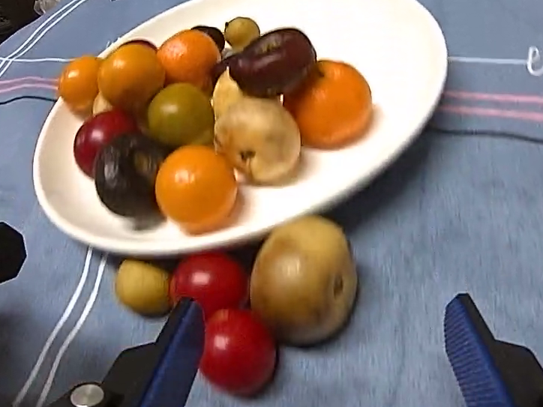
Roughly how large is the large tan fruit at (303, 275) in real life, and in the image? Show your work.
True span ~ 4.6 cm
Endpoints: (303, 217), (303, 345)
Span in the image = 345 - 217 = 128 px
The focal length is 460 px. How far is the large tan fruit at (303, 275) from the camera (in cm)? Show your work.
Depth = focal length * true span / span in the image = 460 * 4.6 / 128 = 16.5 cm
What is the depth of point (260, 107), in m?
0.204
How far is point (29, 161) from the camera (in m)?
0.292
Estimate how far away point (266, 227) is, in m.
0.172
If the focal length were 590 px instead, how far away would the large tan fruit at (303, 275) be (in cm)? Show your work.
Depth = focal length * true span / span in the image = 590 * 4.6 / 128 = 21.2 cm
